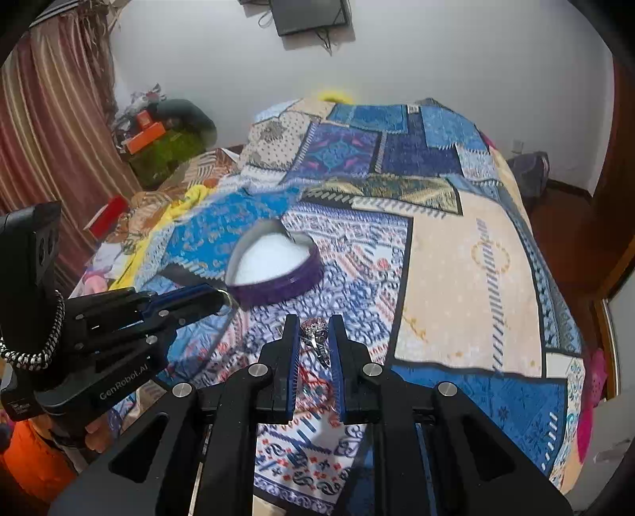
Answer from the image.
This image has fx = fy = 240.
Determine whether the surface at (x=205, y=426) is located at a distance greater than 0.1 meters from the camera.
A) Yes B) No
B
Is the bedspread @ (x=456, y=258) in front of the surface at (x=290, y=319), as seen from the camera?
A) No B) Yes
A
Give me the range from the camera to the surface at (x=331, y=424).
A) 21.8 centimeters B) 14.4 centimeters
B
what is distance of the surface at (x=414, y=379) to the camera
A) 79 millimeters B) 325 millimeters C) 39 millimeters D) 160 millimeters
D
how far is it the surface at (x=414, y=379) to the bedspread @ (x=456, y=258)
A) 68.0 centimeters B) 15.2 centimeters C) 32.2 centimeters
B
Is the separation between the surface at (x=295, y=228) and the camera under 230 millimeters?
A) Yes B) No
B
